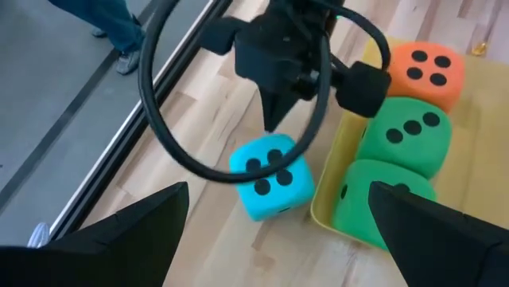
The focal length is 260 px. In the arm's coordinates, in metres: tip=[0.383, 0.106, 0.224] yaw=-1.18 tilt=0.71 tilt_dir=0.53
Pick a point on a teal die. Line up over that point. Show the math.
Teal die: at (278, 192)
Going straight down, the gripper lands at: (288, 225)
Gap right in the picture ~ -0.008 m
Gap up in the picture ~ 0.029 m
Picture right, in the arm's axes = (cos(yaw), sin(yaw)) = (cos(-1.18), sin(-1.18)) = (0.381, -0.925)
Picture up, in the arm's axes = (-sin(yaw), cos(yaw)) = (0.925, 0.381)
Move = gap right * picture right + gap up * picture up = -0.008 * (0.381, -0.925) + 0.029 * (0.925, 0.381) = (0.024, 0.018) m
New position = tip + move = (0.383, 0.106) + (0.024, 0.018) = (0.407, 0.124) m
Length of the move = sqrt(0.024**2 + 0.018**2) = 0.030 m
Lined up before moving (within 0.02 m)? 0.030 >= 0.02, so no
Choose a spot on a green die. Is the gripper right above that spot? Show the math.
Green die: at (407, 135)
Going straight down, the gripper lands at: (288, 225)
Gap right in the picture ~ 0.129 m
Gap up in the picture ~ 0.082 m
Picture right, in the arm's axes = (cos(yaw), sin(yaw)) = (cos(-1.18), sin(-1.18)) = (0.381, -0.925)
Picture up, in the arm's axes = (-sin(yaw), cos(yaw)) = (0.925, 0.381)
Move = gap right * picture right + gap up * picture up = 0.129 * (0.381, -0.925) + 0.082 * (0.925, 0.381) = (0.125, -0.088) m
New position = tip + move = (0.383, 0.106) + (0.125, -0.088) = (0.508, 0.018) m
Length of the move = sqrt(0.125**2 + (-0.088)**2) = 0.153 m
Lined up (within 0.02 m)? 0.153 >= 0.02, so no
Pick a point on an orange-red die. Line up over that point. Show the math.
Orange-red die: at (426, 68)
Going straight down, the gripper lands at: (288, 225)
Gap right in the picture ~ 0.165 m
Gap up in the picture ~ 0.162 m
Picture right, in the arm's axes = (cos(yaw), sin(yaw)) = (cos(-1.18), sin(-1.18)) = (0.381, -0.925)
Picture up, in the arm's axes = (-sin(yaw), cos(yaw)) = (0.925, 0.381)
Move = gap right * picture right + gap up * picture up = 0.165 * (0.381, -0.925) + 0.162 * (0.925, 0.381) = (0.213, -0.091) m
New position = tip + move = (0.383, 0.106) + (0.213, -0.091) = (0.596, 0.015) m
Length of the move = sqrt(0.213**2 + (-0.091)**2) = 0.232 m
Lined up before moving (within 0.02 m)? 0.232 >= 0.02, so no
